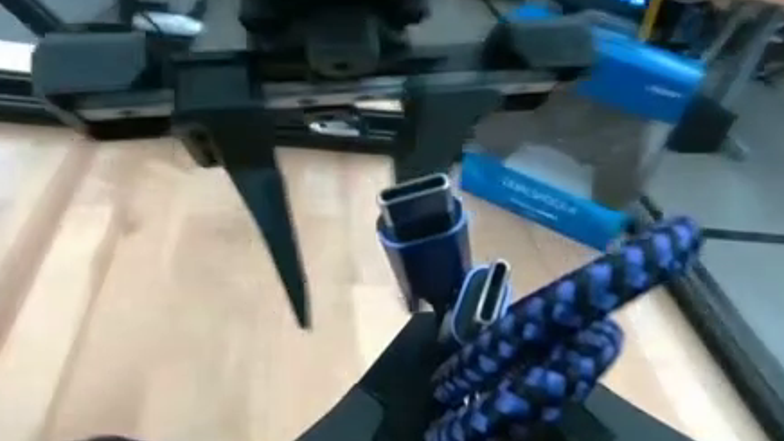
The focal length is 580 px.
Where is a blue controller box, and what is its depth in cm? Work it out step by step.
Location: (560, 159)
Edges: (529, 219), (626, 32)
Span in pixels = sqrt((626 - 529)^2 + (219 - 32)^2) = 211 px
True span ≈ 18.9 cm
Distance from the camera = focal length * true span / span in pixels = 580 * 18.9 / 211 = 52.0 cm
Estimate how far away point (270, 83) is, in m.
0.191
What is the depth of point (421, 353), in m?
0.086
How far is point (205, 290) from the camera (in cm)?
43.3
